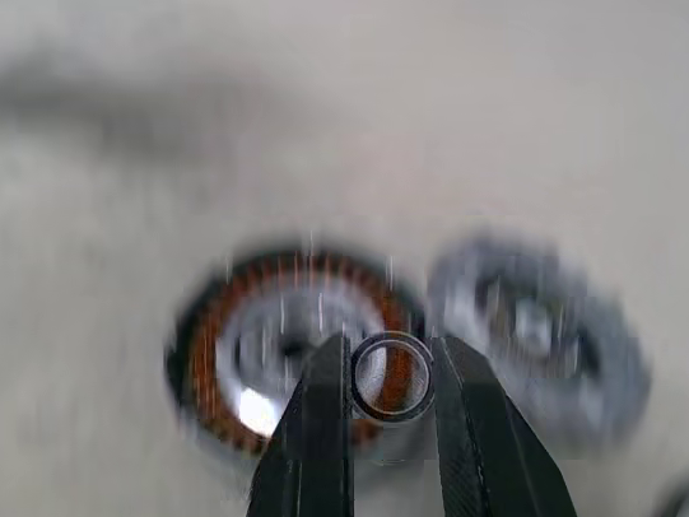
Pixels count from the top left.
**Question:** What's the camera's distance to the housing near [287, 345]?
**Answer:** 16.6 centimetres.

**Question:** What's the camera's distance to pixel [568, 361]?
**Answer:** 16.8 centimetres.

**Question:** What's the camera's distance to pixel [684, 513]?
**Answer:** 15.2 centimetres.

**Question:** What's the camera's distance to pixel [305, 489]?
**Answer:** 6.4 centimetres.

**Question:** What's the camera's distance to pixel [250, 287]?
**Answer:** 17.8 centimetres.

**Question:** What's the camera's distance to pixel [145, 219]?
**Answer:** 23.3 centimetres.

